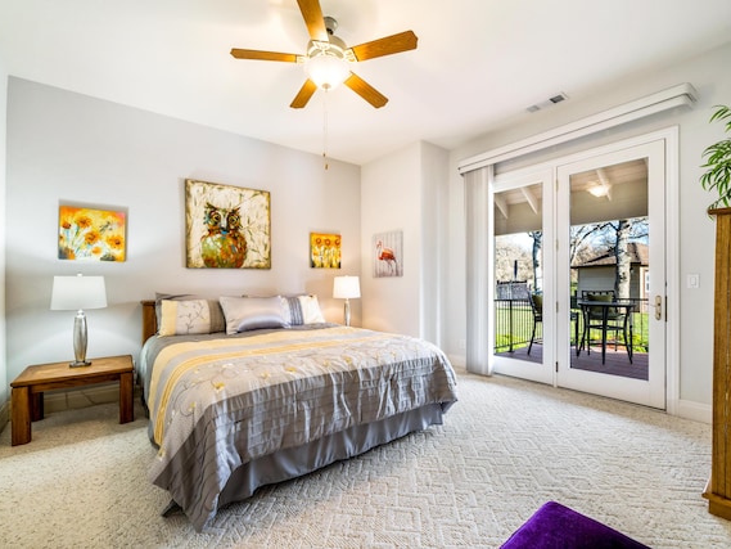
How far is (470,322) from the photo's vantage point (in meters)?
4.20

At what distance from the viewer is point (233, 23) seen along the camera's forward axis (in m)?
2.31

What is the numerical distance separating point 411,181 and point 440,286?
4.57ft

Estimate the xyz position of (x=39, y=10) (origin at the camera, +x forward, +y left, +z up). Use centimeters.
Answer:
(221, 215, 174)

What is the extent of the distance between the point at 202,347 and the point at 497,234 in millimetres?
3437

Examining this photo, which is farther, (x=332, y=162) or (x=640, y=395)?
(x=332, y=162)

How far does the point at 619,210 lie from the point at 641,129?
71 centimetres

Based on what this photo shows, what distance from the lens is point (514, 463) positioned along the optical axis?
2144 millimetres

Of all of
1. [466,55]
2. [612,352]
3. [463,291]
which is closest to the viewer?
[466,55]

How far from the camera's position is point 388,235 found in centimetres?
462

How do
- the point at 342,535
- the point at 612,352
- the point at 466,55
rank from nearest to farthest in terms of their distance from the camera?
the point at 342,535
the point at 466,55
the point at 612,352

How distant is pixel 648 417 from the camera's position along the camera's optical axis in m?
2.80

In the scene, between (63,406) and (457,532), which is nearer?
(457,532)

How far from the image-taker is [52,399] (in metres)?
2.97

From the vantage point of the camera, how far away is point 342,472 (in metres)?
2.06

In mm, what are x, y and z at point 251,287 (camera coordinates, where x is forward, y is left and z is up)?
(4115, 1399, -157)

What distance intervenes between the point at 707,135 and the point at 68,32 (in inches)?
191

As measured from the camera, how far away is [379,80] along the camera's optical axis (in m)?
2.99

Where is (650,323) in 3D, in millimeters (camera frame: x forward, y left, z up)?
(2996, -2504, -429)

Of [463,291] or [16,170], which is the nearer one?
[16,170]

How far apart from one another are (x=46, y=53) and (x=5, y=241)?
1560 mm

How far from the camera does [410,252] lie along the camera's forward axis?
14.2ft

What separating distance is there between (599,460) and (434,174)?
3395mm
